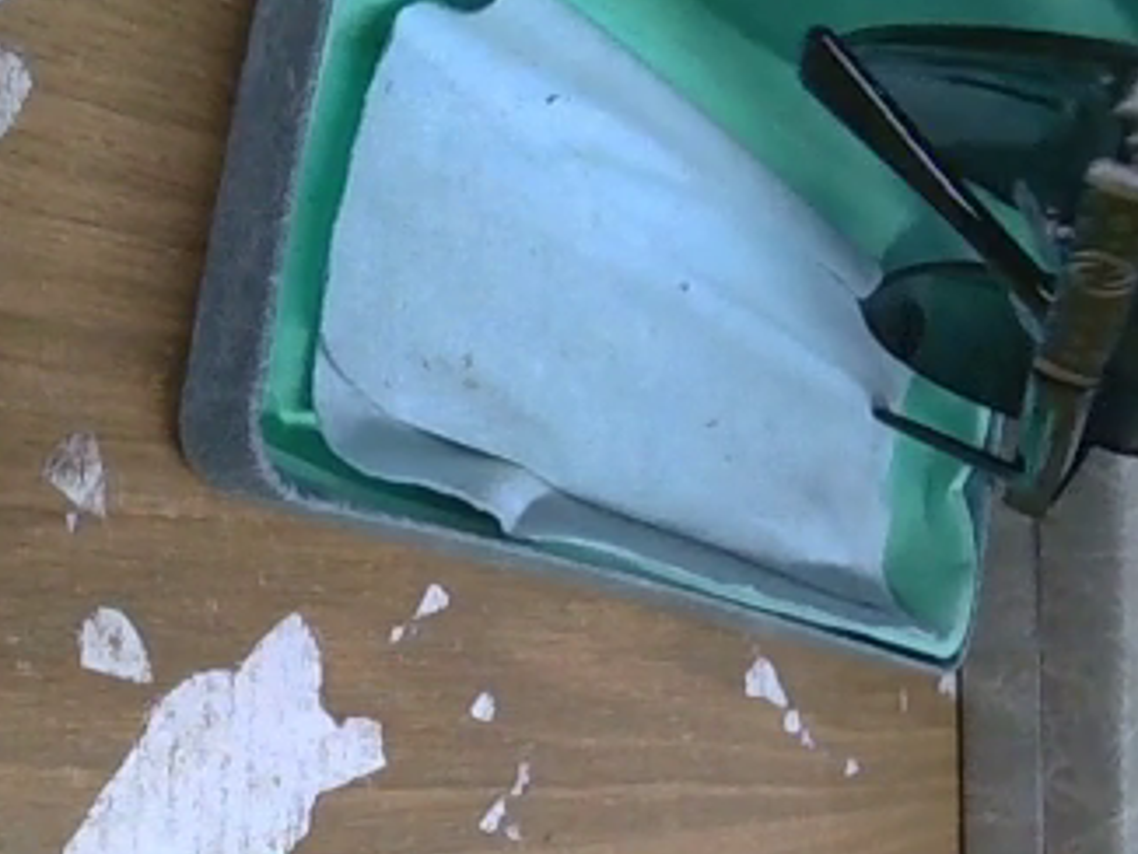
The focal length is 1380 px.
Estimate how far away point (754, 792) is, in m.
0.23
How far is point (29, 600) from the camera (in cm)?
14.3
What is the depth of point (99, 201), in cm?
14.4
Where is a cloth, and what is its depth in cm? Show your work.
Pixel: (593, 334)
Edges: (587, 549), (692, 110)
Size in the image = sqrt((692 - 587)**2 + (549 - 110)**2) = 451 px
True size ~ 6.2 cm
Distance from the camera = focal length * true size / size in the image = 1380 * 6.2 / 451 = 19.0 cm
